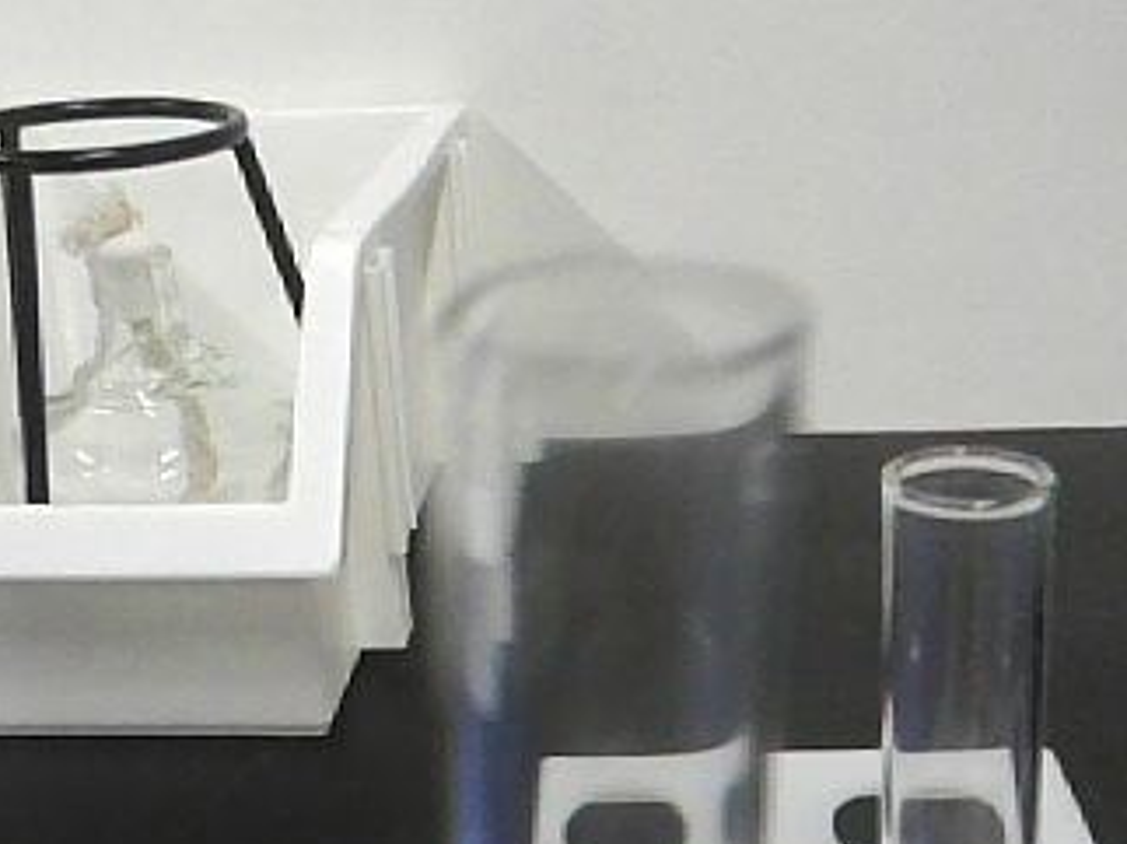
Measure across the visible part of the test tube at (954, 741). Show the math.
Physical size: about 1.5 cm
Endpoints: (883, 740), (1040, 743)
Size in pixels = sqrt((1040 - 883)^2 + (743 - 740)^2) = 157 px
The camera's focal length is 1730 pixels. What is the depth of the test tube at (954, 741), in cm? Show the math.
Distance from the camera = focal length * physical size / size in pixels = 1730 * 1.5 / 157 = 16.5 cm
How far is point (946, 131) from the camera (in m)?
0.559
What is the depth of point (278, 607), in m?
0.403
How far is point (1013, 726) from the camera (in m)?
0.165
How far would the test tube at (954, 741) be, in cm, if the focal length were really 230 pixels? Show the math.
Distance from the camera = focal length * physical size / size in pixels = 230 * 1.5 / 157 = 2.2 cm
